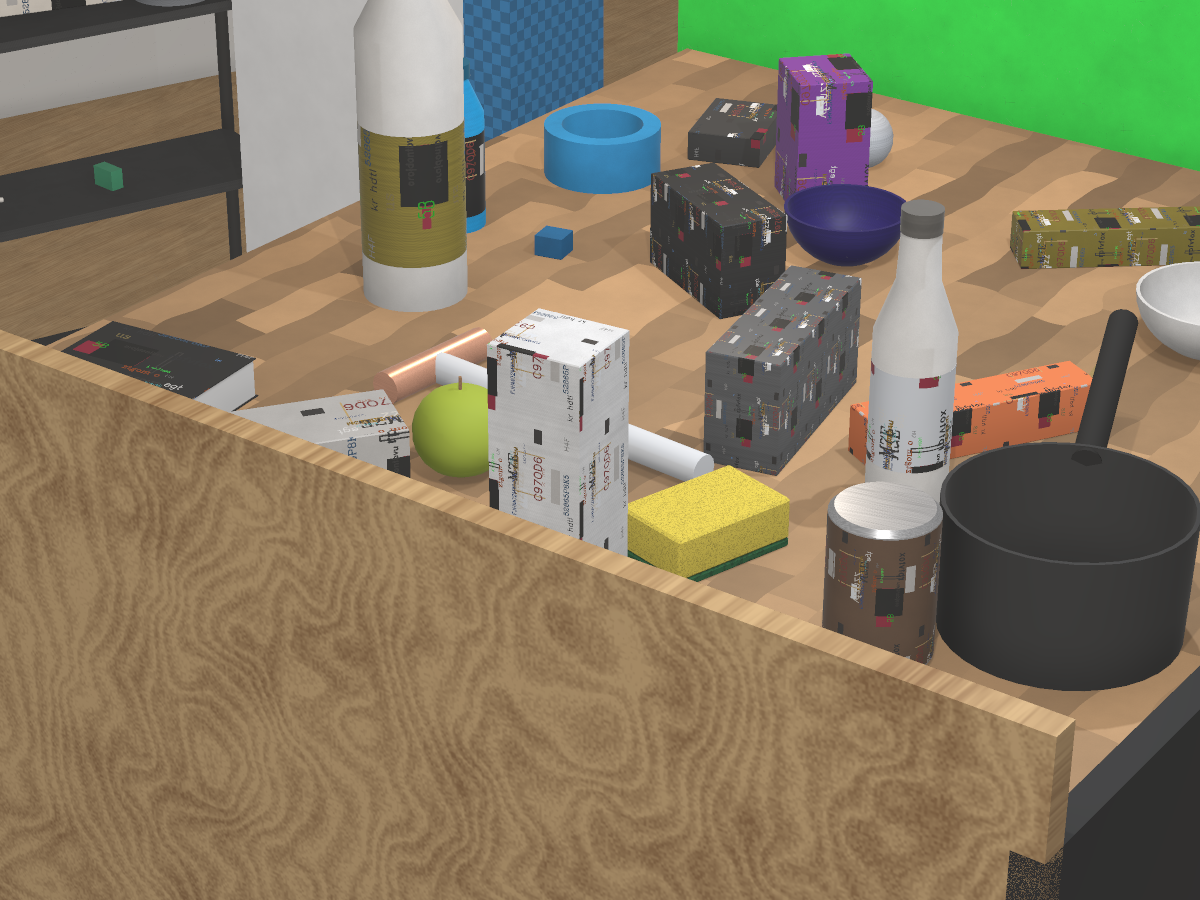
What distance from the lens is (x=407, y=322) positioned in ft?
7.506

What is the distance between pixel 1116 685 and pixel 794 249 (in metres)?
0.736

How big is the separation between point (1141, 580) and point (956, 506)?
159 mm

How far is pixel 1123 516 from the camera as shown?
1.893m

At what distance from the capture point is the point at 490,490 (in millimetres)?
1803

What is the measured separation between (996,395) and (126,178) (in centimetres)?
186.5

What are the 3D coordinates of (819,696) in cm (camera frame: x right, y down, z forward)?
(11.5, 12.9, 144.5)

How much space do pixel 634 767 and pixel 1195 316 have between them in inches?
36.16

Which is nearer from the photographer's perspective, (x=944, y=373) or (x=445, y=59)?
(x=944, y=373)

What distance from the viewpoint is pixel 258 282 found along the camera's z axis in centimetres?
235.9

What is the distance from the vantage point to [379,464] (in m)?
1.972

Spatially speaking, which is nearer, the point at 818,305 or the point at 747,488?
the point at 747,488

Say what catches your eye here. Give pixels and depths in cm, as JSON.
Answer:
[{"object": "bowl", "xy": [844, 222], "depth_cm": 244.3}]

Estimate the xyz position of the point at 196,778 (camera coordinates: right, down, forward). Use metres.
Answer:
(-0.262, 0.214, 1.799)

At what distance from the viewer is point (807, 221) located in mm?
2432

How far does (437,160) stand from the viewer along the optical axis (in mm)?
2251

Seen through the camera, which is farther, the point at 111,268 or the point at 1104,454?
the point at 111,268

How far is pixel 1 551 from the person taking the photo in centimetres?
183.5
